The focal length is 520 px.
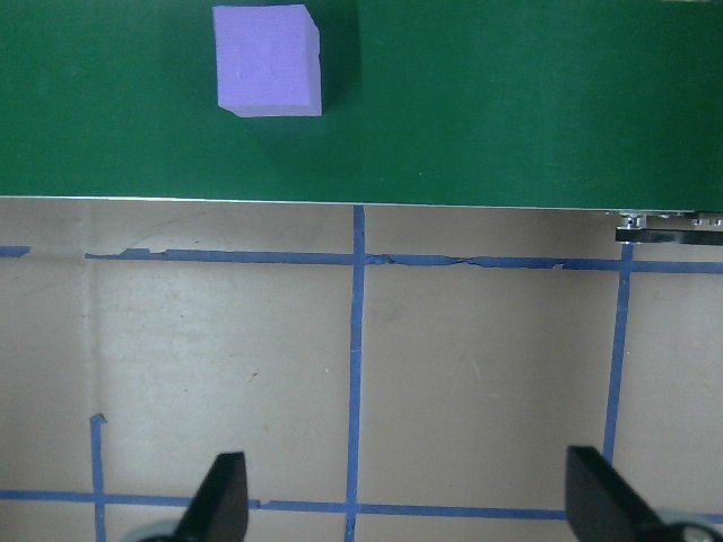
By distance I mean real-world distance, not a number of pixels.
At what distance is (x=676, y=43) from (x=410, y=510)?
0.458m

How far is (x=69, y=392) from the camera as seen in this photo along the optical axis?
0.502 m

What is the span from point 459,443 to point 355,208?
0.243m

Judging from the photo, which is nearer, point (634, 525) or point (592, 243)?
point (634, 525)

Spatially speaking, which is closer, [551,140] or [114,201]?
[551,140]

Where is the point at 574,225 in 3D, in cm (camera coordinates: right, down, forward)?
(18.7, -4.1, 47.0)

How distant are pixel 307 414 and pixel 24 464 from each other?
288 millimetres

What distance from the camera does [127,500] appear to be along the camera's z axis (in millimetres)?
515

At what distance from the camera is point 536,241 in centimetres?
47.2

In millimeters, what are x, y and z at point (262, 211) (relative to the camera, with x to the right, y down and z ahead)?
(-94, -53, 474)

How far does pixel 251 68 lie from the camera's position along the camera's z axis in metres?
0.328

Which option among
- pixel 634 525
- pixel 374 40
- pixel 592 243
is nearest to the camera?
pixel 634 525

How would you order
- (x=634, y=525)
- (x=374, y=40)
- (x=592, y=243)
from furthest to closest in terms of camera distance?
(x=592, y=243) > (x=374, y=40) > (x=634, y=525)

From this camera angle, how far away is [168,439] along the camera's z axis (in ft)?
1.658

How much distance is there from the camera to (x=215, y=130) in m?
0.390

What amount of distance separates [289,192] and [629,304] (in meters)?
0.323

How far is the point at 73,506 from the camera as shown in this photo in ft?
1.698

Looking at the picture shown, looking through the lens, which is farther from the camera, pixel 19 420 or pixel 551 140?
pixel 19 420

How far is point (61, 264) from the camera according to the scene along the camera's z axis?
0.486m

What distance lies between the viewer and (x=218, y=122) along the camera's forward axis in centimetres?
38.9

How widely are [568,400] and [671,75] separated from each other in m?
0.289

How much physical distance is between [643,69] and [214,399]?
0.455 metres

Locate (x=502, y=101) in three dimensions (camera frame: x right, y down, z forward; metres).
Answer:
(0.100, -0.124, 0.384)
